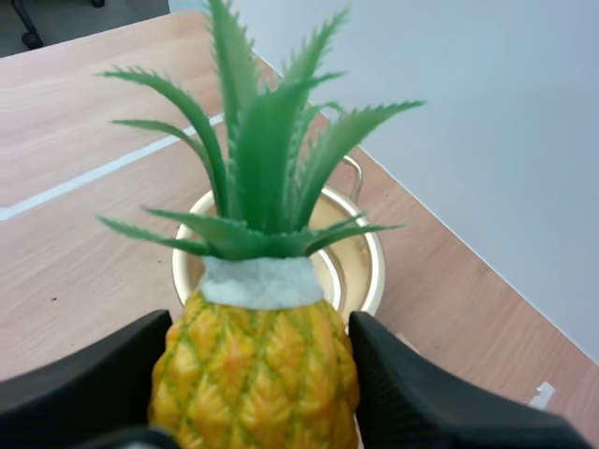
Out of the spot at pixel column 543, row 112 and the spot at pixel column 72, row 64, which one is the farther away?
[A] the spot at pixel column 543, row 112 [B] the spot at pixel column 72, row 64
B

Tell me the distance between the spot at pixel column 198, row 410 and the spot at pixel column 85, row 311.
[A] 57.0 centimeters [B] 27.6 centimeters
B

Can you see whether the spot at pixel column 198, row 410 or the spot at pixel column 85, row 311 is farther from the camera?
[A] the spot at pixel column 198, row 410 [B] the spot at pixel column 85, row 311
B

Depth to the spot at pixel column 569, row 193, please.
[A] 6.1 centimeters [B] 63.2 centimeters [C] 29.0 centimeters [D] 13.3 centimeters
C

